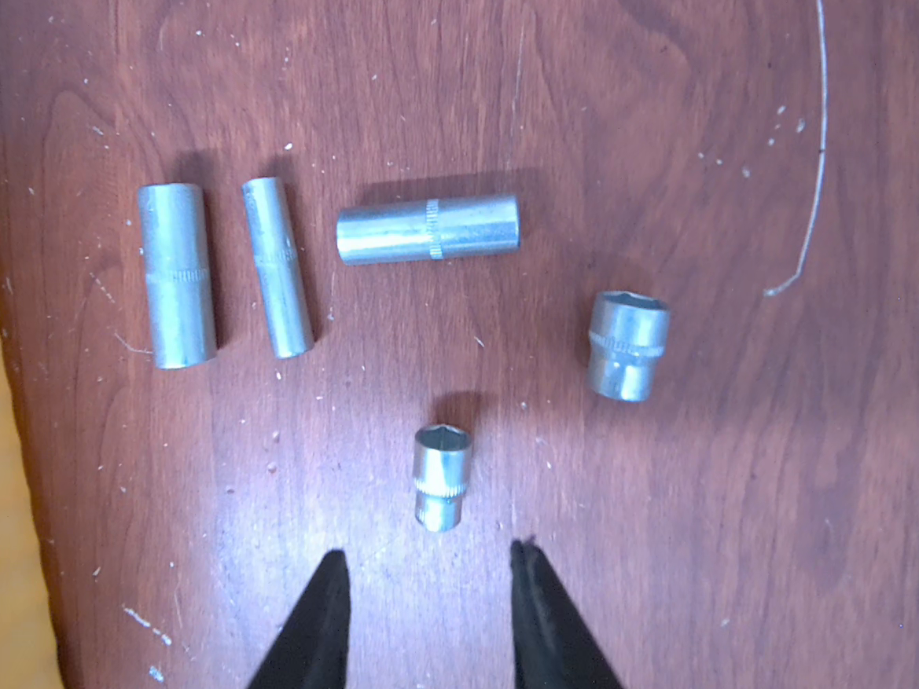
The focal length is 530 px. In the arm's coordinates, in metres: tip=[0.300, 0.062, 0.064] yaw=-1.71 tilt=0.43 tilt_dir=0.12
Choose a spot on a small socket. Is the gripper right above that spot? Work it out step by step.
Small socket: pixel (440, 478)
Going straight down, the gripper lands at: (466, 484)
Error right in the image ≈ -0.006 m
Error up in the image ≈ 0.002 m
Image right, in the arm's axes = (cos(yaw), sin(yaw)) = (cos(-1.71), sin(-1.71)) = (-0.139, -0.990)
Image up, in the arm's axes = (-sin(yaw), cos(yaw)) = (0.990, -0.139)
Move = error right × image right + error up × image up = -0.006 × (-0.139, -0.990) + 0.002 × (0.990, -0.139) = (0.003, 0.006) m
New position = tip + move = (0.300, 0.062) + (0.003, 0.006) = (0.303, 0.068) m
Distance to move = √(0.003² + 0.006²) = 0.007 m
Lined up (within 0.02 m)? 0.007 < 0.02, so yes
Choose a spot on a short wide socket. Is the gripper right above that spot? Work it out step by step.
Short wide socket: pixel (626, 345)
Going straight down, the gripper lands at: (466, 484)
Error right in the image ≈ 0.038 m
Error up in the image ≈ 0.036 m
Image right, in the arm's axes = (cos(yaw), sin(yaw)) = (cos(-1.71), sin(-1.71)) = (-0.139, -0.990)
Image up, in the arm's axes = (-sin(yaw), cos(yaw)) = (0.990, -0.139)
Move = error right × image right + error up × image up = 0.038 × (-0.139, -0.990) + 0.036 × (0.990, -0.139) = (0.030, -0.043) m
New position = tip + move = (0.300, 0.062) + (0.030, -0.043) = (0.330, 0.019) m
Distance to move = √(0.030² + (-0.043)²) = 0.052 m
Lined up (within 0.02 m)? 0.052 ≥ 0.02, so no
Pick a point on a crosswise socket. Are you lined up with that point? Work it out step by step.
Crosswise socket: pixel (426, 229)
Going straight down, the gripper lands at: (466, 484)
Error right in the image ≈ -0.011 m
Error up in the image ≈ 0.061 m
Image right, in the arm's axes = (cos(yaw), sin(yaw)) = (cos(-1.71), sin(-1.71)) = (-0.139, -0.990)
Image up, in the arm's axes = (-sin(yaw), cos(yaw)) = (0.990, -0.139)
Move = error right × image right + error up × image up = -0.011 × (-0.139, -0.990) + 0.061 × (0.990, -0.139) = (0.062, 0.002) m
New position = tip + move = (0.300, 0.062) + (0.062, 0.002) = (0.362, 0.064) m
Distance to move = √(0.062² + 0.002²) = 0.062 m
Lined up (within 0.02 m)? 0.062 ≥ 0.02, so no
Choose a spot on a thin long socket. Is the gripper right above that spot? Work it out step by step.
Thin long socket: pixel (277, 266)
Going straight down, the gripper lands at: (466, 484)
Error right in the image ≈ -0.053 m
Error up in the image ≈ 0.052 m
Image right, in the arm's axes = (cos(yaw), sin(yaw)) = (cos(-1.71), sin(-1.71)) = (-0.139, -0.990)
Image up, in the arm's axes = (-sin(yaw), cos(yaw)) = (0.990, -0.139)
Move = error right × image right + error up × image up = -0.053 × (-0.139, -0.990) + 0.052 × (0.990, -0.139) = (0.059, 0.045) m
New position = tip + move = (0.300, 0.062) + (0.059, 0.045) = (0.359, 0.107) m
Distance to move = √(0.059² + 0.045²) = 0.074 m
Lined up (within 0.02 m)? 0.074 ≥ 0.02, so no
